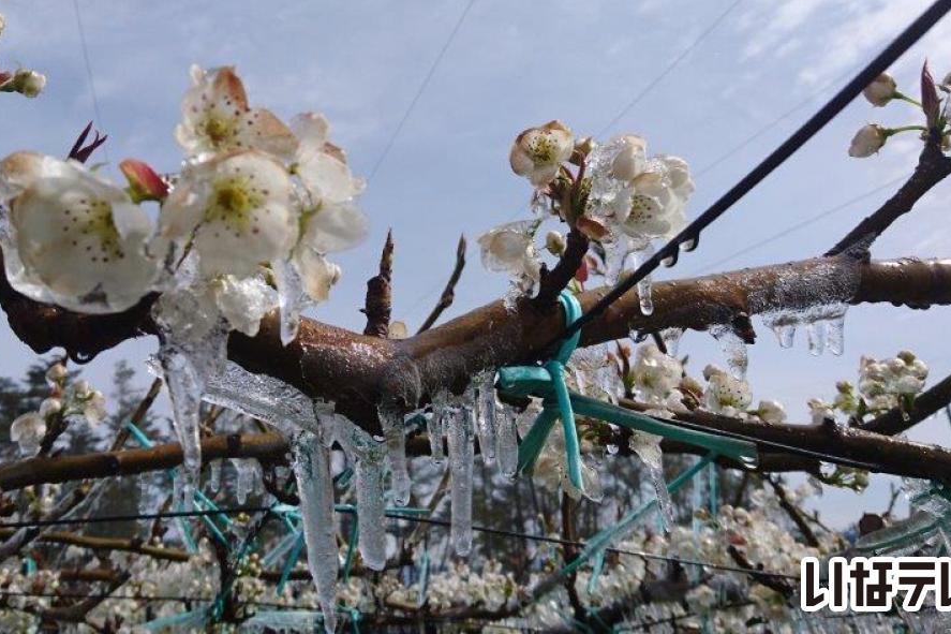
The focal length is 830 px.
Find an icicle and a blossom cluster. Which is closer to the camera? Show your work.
Icicle: pixel (318, 520), depth ~ 28.2 cm
Blossom cluster: pixel (202, 221), depth ~ 18.4 cm
Comparison: 18.4 < 28.2
Closer to the camera: blossom cluster
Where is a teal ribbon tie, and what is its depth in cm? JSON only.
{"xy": [593, 409], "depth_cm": 28.0}
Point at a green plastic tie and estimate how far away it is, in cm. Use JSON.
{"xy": [551, 399], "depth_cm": 27.3}
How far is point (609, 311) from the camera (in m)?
0.279
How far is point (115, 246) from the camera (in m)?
0.183
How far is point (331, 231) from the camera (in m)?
0.201
